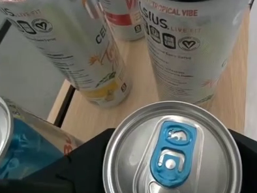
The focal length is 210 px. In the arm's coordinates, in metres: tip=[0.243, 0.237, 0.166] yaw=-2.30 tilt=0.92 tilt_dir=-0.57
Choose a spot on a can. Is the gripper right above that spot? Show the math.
Can: at (171, 162)
Going straight down, the gripper lands at: (169, 139)
Offset right in the image ≈ 0.003 m
Offset up in the image ≈ -0.019 m
Image right, in the arm's axes = (cos(yaw), sin(yaw)) = (cos(-2.30), sin(-2.30)) = (-0.666, -0.746)
Image up, in the arm's axes = (-sin(yaw), cos(yaw)) = (0.746, -0.666)
Move = offset right × image right + offset up × image up = 0.003 × (-0.666, -0.746) + (-0.019) × (0.746, -0.666) = (-0.016, 0.010) m
New position = tip + move = (0.243, 0.237) + (-0.016, 0.010) = (0.227, 0.247) m
Length of the move = √((-0.016)² + 0.010²) = 0.019 m
Lined up (within 0.02 m)? 0.019 < 0.02, so yes
